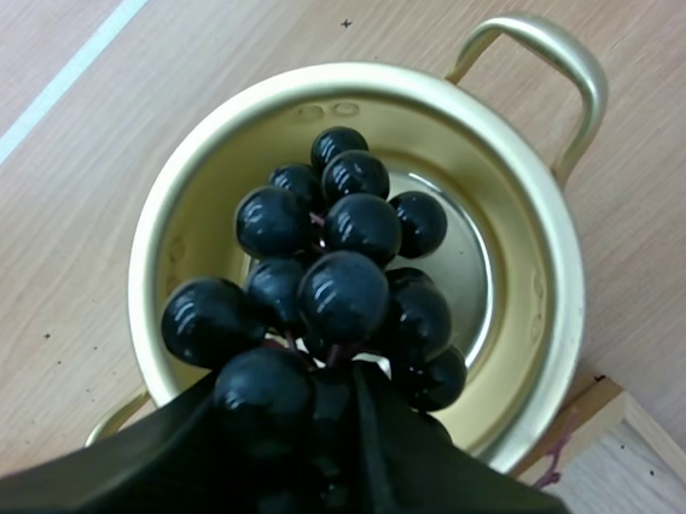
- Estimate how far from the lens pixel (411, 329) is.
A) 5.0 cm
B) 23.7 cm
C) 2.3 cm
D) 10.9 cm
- D)
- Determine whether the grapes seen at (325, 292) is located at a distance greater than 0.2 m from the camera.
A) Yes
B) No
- B)
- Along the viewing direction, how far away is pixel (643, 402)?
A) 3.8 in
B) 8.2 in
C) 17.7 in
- B)
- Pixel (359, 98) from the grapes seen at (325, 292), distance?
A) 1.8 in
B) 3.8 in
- B)
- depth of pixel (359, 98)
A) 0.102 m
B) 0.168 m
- B)
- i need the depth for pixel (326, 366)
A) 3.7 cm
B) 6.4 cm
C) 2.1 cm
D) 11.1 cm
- D)
